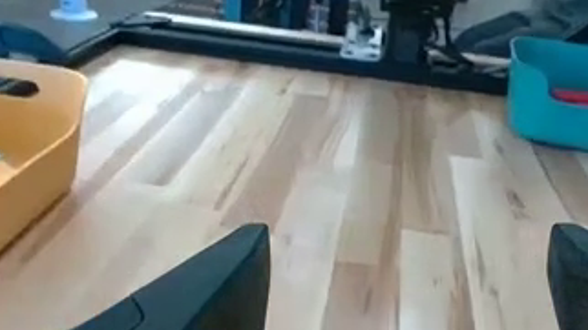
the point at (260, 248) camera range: 0.098m
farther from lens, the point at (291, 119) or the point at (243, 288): the point at (291, 119)
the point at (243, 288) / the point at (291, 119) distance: 0.512m
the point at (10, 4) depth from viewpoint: 3.849m
